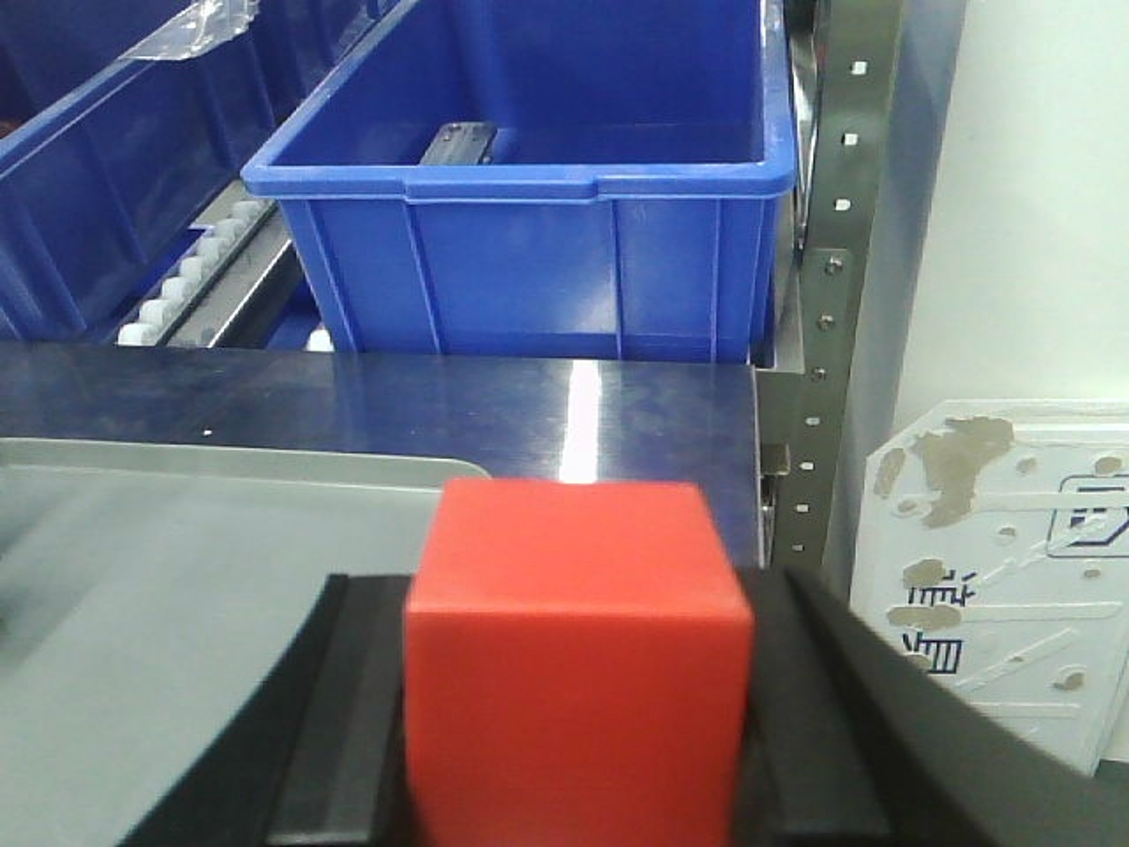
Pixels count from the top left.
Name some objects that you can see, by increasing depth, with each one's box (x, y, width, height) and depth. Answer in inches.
1. gray tray: [0, 439, 485, 408]; 17.1 in
2. blue plastic bin: [243, 0, 553, 362]; 20.4 in
3. blue plastic bin: [0, 0, 370, 341]; 29.4 in
4. white plastic crate: [852, 401, 277, 372]; 34.8 in

